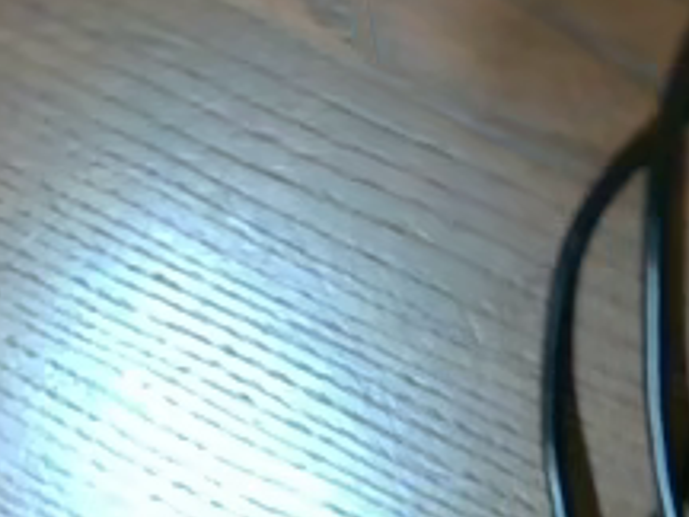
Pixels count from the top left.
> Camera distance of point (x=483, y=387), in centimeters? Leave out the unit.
19
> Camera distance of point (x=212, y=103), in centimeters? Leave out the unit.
19
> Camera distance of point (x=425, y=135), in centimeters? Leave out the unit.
18
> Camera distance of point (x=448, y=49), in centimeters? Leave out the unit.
18
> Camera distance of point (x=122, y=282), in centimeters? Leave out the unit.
20
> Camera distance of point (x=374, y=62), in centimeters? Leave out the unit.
18
